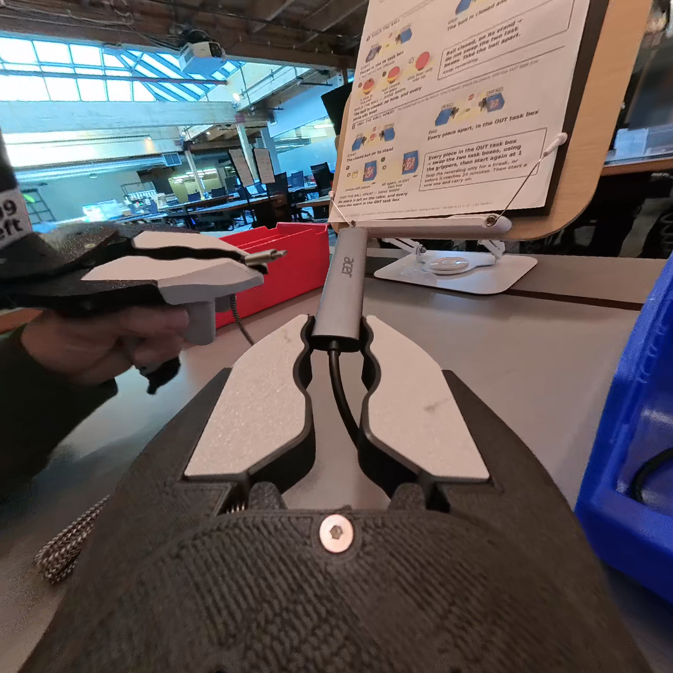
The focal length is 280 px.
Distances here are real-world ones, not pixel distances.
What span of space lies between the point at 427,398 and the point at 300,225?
0.522 meters

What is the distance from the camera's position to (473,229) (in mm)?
314

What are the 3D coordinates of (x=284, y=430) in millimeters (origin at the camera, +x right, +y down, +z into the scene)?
(-13, 24, 73)

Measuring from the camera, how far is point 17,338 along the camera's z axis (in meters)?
0.182

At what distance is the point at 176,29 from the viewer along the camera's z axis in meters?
4.118

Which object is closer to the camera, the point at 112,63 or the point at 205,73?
the point at 205,73

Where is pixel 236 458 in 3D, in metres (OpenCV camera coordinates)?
(-0.023, 0.029, 0.066)

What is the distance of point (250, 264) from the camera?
17.0 centimetres

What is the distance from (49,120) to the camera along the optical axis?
4986mm

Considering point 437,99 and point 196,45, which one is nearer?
point 437,99

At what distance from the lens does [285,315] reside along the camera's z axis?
1.440 feet

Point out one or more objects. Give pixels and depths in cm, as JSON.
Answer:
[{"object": "paper stand", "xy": [435, 225], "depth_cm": 33.6}, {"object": "grey usb-c hub", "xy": [344, 280], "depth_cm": 14.9}, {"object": "plug", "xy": [265, 256], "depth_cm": 16.5}, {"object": "red bin", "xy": [287, 269], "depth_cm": 46.3}]

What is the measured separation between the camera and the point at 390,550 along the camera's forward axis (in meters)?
0.048

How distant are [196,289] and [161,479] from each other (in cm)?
12.0

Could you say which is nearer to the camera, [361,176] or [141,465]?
[141,465]

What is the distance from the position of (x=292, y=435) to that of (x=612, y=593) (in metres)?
0.164

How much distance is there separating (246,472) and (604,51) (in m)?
0.433

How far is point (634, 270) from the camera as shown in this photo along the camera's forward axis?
1.203 ft
